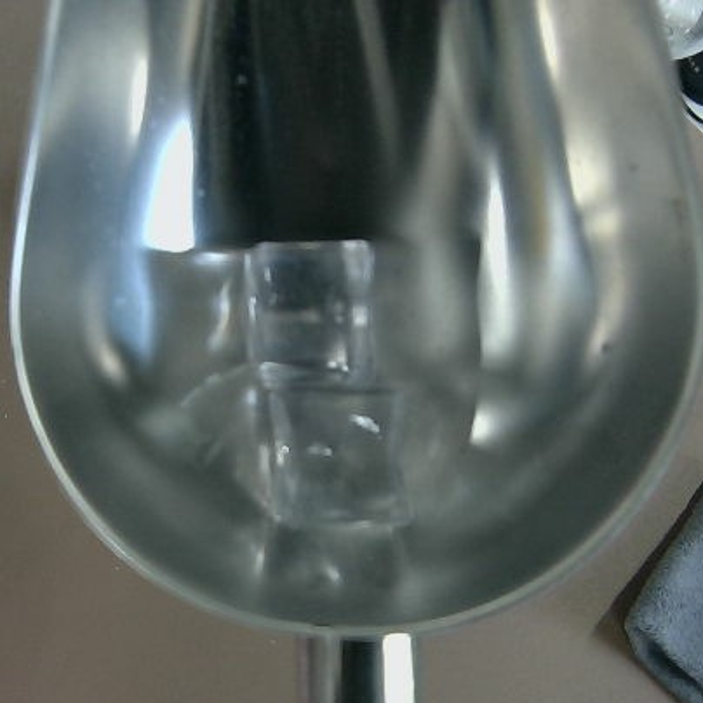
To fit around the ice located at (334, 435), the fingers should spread 1.8 cm.
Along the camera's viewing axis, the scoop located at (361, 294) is 12.6 cm out.
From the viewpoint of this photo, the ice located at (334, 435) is 11.7 cm away.
